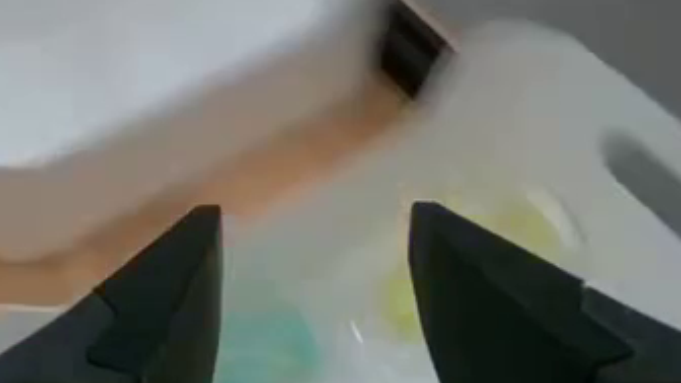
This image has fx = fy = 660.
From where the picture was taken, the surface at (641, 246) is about 21.1 centimetres away.
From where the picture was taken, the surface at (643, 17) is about 124.8 centimetres away.
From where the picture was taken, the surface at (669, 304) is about 20.9 centimetres away.
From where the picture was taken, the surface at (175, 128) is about 22.8 centimetres away.
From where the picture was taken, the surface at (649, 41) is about 121.1 centimetres away.
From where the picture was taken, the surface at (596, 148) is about 21.0 centimetres away.
